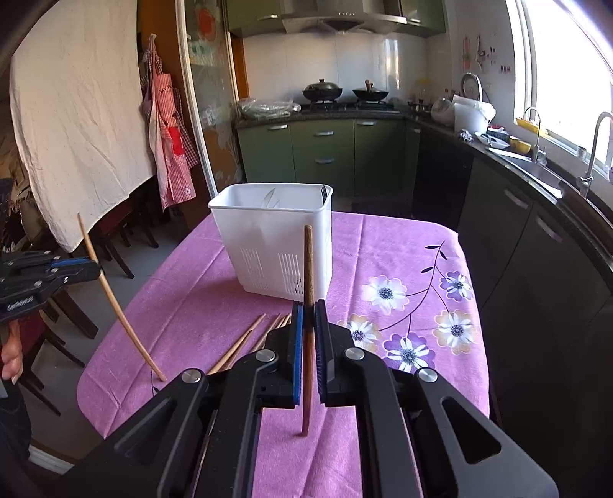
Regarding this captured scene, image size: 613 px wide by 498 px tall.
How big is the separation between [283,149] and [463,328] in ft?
5.602

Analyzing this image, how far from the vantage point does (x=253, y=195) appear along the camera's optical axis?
0.304m

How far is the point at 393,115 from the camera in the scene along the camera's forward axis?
1.441 m

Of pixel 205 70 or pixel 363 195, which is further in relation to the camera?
pixel 363 195

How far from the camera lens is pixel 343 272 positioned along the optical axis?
14.96 inches

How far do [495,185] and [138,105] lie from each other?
68.34 inches

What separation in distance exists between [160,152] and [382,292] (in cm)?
127.8

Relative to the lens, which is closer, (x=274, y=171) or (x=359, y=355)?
(x=359, y=355)

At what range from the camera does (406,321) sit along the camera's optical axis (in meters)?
0.293

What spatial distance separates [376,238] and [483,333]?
2.652ft

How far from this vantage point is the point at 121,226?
4.647ft

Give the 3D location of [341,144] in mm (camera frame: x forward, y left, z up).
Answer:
(1628, -281, 809)

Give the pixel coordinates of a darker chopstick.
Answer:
(308,264)

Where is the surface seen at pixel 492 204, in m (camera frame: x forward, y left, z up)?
(0.692, -0.738, 0.190)

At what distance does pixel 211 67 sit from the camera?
3.602 ft

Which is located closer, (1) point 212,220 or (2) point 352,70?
(1) point 212,220

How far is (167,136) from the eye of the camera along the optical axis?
0.982 metres

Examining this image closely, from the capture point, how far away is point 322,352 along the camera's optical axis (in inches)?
3.30
